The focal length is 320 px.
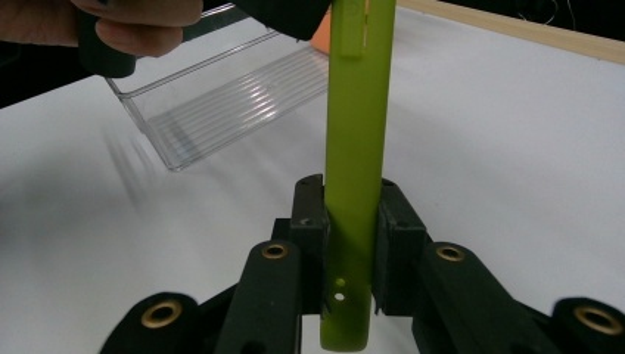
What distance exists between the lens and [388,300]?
3.08 inches

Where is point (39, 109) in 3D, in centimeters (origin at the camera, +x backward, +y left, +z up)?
(-37.2, 32.0, 8.0)

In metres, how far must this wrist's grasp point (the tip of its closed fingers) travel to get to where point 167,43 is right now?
0.119

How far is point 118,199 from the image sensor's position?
24.9cm

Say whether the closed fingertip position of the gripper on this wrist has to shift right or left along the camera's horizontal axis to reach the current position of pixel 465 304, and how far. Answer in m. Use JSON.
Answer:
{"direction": "right", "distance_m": 0.017}

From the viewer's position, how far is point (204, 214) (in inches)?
8.91

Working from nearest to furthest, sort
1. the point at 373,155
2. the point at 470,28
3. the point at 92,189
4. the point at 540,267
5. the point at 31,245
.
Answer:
the point at 373,155 → the point at 540,267 → the point at 31,245 → the point at 92,189 → the point at 470,28

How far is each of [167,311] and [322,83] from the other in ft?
0.959

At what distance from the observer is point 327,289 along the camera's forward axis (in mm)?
90

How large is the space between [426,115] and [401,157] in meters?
0.054

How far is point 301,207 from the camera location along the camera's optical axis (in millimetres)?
84

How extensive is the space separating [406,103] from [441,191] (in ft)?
0.330

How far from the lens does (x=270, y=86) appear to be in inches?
13.05

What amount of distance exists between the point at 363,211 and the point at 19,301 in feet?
0.782

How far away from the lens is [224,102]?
0.323 meters

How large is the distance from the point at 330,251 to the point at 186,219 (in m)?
0.168

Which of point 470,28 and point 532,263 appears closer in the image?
point 532,263

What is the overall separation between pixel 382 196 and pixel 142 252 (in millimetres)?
185

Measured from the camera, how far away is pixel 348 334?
0.093 m

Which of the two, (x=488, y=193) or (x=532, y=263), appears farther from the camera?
(x=488, y=193)

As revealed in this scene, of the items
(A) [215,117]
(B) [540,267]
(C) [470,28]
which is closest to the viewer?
(B) [540,267]

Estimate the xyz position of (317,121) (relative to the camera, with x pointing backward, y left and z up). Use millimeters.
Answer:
(-280, -5, 49)

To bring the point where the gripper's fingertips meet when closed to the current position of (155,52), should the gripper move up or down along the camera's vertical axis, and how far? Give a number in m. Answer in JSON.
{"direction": "up", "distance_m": 0.071}

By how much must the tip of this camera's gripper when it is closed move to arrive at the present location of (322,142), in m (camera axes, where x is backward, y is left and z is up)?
(-0.148, 0.001, 0.037)

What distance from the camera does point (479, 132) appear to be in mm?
244

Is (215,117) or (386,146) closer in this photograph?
(386,146)

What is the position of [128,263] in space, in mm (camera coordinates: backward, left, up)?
(-207, 119, -56)
